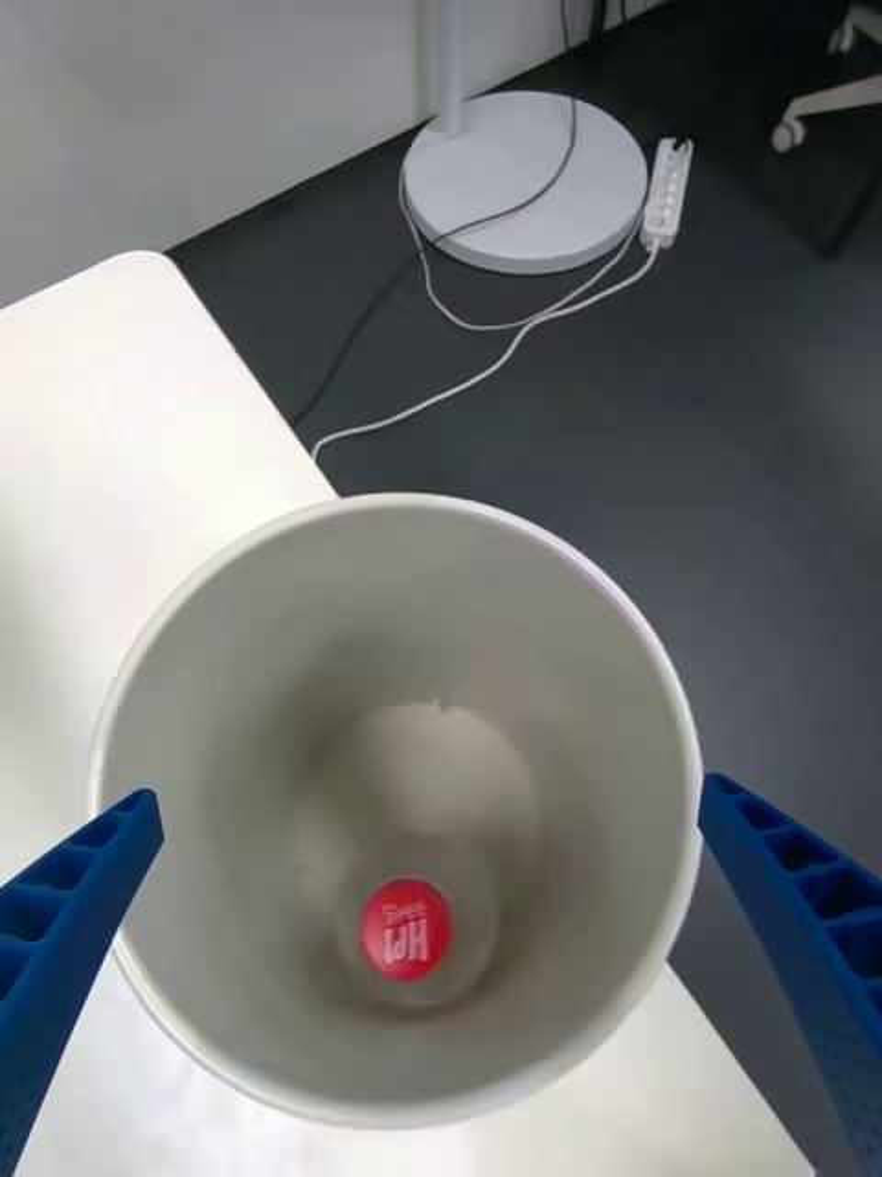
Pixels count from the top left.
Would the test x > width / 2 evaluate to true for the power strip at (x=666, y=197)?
yes
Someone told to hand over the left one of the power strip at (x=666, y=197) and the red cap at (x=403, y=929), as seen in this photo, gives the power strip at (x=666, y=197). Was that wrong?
yes
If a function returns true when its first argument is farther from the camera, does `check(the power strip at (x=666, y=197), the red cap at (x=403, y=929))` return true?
yes
